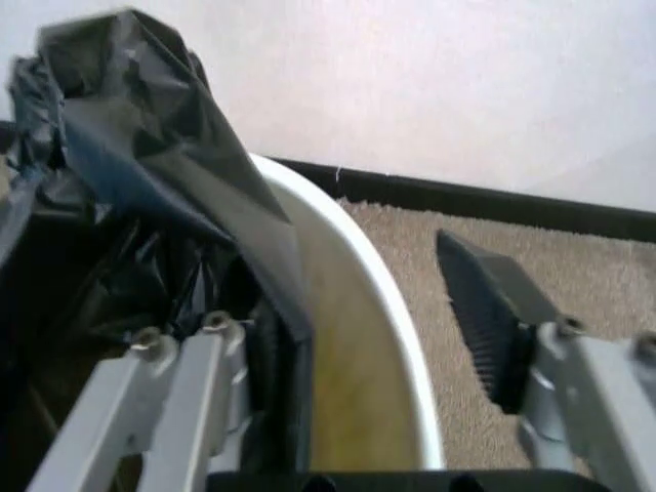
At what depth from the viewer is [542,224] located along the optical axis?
0.566 m

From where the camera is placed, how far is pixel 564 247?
562mm

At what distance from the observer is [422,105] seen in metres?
0.431

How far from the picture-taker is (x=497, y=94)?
41.2cm

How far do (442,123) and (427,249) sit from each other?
154 mm

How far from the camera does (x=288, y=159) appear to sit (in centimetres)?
51.3

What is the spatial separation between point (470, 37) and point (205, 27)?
0.300m

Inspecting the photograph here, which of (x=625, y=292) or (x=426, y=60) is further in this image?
(x=625, y=292)

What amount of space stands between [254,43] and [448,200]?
347 millimetres

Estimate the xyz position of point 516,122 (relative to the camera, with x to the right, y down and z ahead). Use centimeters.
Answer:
(25.5, -12.6, 43.8)

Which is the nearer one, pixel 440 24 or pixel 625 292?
pixel 440 24

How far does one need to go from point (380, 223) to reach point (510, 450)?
29.6cm

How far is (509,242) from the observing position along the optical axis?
1.818 feet

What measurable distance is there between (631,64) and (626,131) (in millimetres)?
92

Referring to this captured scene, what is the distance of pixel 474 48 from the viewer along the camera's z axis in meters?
0.375

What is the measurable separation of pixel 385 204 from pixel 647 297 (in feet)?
1.459

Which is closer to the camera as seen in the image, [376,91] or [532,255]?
[376,91]

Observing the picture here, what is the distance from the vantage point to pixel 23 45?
1.343 feet

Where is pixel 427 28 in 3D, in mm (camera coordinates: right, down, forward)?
(114, -182, 363)

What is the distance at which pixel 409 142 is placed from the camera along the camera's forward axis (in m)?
0.476

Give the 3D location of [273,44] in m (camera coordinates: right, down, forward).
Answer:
(-0.060, -0.180, 0.389)
